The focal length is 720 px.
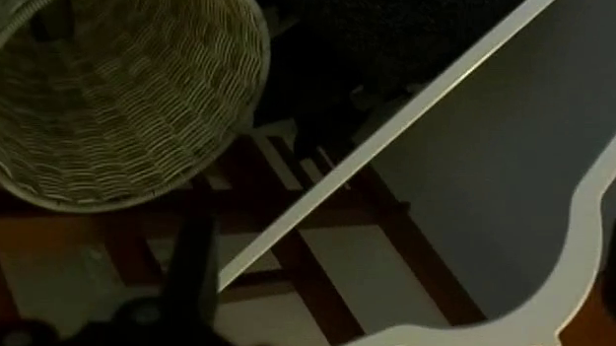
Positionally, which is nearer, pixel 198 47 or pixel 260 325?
pixel 198 47

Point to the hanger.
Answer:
(515, 337)

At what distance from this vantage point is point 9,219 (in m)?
0.901

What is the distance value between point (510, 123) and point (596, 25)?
250 millimetres

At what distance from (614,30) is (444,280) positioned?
1.979 ft

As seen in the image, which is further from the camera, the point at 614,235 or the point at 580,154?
the point at 580,154

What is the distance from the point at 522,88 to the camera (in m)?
1.508

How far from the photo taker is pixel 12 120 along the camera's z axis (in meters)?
0.697

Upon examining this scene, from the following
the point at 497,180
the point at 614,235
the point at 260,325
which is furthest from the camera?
the point at 497,180

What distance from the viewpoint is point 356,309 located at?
1431 mm

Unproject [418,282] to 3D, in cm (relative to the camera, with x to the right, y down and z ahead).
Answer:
(23.5, 23.4, 156.2)

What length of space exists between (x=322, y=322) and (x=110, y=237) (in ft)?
1.449

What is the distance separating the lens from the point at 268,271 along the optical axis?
1.304 metres

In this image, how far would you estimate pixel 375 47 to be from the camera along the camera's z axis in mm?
1071

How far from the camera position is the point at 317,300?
4.379 ft

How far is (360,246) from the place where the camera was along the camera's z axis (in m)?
1.556

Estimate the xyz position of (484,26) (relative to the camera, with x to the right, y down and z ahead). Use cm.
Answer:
(27.7, -23.2, 115.0)

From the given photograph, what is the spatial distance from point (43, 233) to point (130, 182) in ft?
0.972
